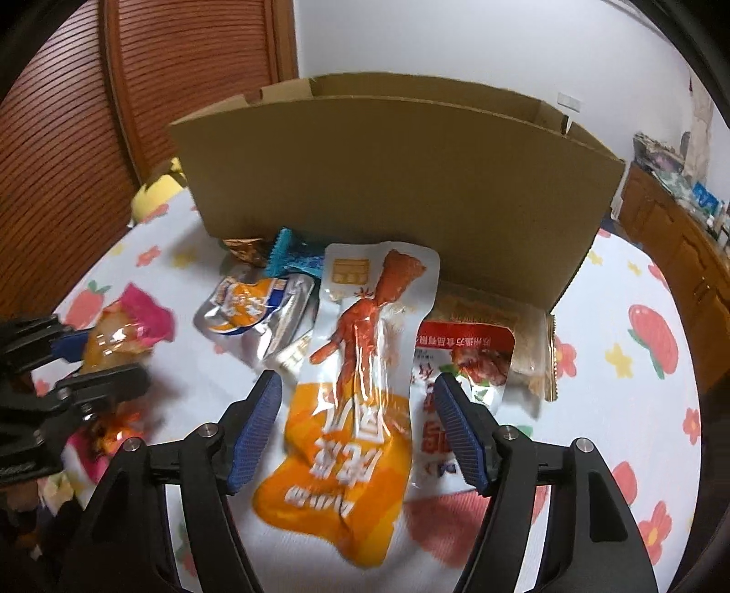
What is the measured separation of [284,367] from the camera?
0.470ft

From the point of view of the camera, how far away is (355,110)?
0.11 m

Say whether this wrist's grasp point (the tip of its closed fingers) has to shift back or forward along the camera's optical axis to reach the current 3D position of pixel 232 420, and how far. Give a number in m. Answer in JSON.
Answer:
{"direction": "back", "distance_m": 0.049}

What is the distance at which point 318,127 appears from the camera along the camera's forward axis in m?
0.13

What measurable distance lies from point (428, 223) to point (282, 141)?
9.7 centimetres

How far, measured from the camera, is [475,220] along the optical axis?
0.445ft

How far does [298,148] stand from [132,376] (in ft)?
0.49

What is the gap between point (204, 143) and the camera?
159 millimetres

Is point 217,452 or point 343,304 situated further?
point 343,304

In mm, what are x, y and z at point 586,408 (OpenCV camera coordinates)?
(144, 67, 123)

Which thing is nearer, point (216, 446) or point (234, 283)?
point (216, 446)

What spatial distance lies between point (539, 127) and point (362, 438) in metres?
0.15

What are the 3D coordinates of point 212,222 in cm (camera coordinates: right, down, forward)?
(-13.6, -7.5, 23.2)

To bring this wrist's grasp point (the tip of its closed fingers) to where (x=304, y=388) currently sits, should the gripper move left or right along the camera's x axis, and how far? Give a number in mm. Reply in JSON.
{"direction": "left", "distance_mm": 27}

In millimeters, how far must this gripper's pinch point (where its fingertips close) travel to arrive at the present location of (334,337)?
29

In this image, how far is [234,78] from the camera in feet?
2.38

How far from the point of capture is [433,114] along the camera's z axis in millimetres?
101

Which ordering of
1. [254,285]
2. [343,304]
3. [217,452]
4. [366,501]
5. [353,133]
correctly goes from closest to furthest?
[217,452], [366,501], [353,133], [343,304], [254,285]

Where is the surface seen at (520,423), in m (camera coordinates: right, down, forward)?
(0.090, 0.067, 0.126)

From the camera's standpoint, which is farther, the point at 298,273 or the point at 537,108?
the point at 537,108

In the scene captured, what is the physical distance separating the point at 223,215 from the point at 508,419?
25.9cm

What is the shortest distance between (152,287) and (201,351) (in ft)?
0.35

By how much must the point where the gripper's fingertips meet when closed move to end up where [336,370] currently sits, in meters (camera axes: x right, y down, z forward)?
(-0.012, -0.003, 0.008)

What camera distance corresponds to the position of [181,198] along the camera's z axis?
12.99 inches

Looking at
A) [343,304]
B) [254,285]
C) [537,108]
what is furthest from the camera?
[537,108]

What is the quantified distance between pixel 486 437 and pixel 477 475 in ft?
0.04

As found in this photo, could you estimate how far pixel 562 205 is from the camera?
105 millimetres
